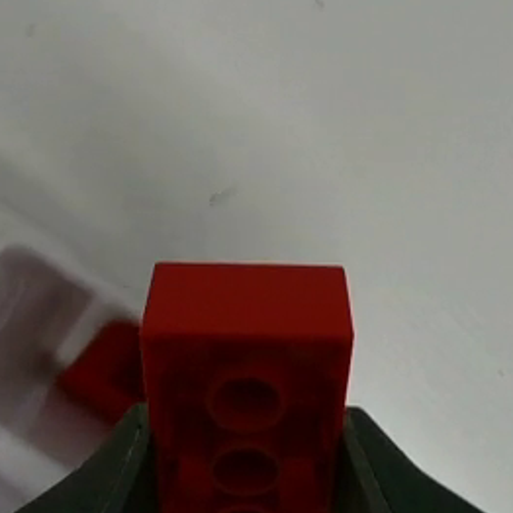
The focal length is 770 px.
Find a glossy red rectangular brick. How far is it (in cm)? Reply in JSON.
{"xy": [245, 343], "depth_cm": 11.8}
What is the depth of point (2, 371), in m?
0.23
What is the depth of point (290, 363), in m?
0.12
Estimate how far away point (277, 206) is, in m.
0.32
